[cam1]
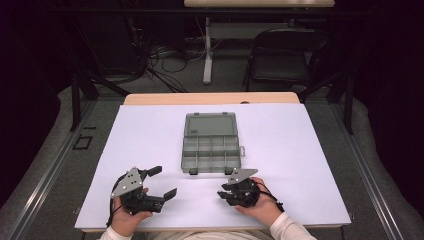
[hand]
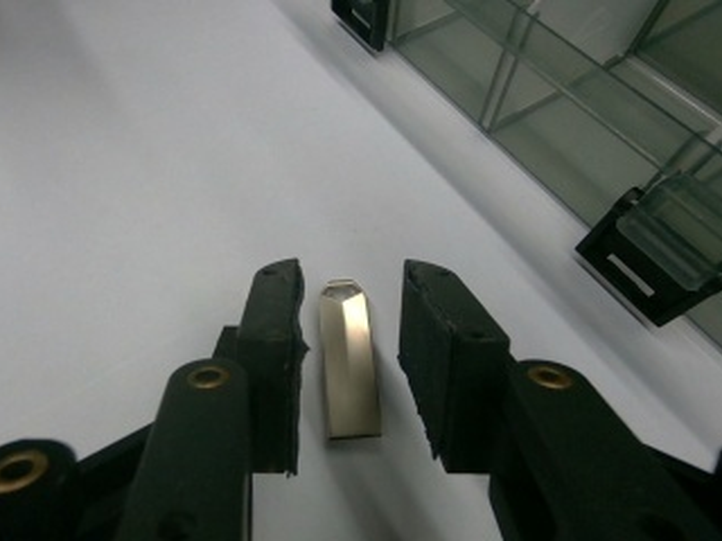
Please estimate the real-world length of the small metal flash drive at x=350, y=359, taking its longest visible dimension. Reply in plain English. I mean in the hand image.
It comes to about 38 mm.
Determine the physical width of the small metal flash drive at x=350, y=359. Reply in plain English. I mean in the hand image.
It measures about 12 mm.
